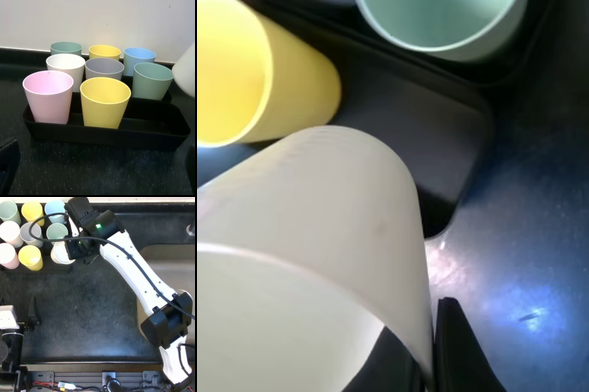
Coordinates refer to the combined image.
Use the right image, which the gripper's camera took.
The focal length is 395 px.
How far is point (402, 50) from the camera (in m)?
0.253
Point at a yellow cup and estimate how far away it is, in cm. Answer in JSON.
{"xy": [225, 68], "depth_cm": 23.0}
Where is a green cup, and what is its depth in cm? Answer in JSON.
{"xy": [441, 2], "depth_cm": 23.9}
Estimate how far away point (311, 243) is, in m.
0.065
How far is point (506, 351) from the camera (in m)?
0.252
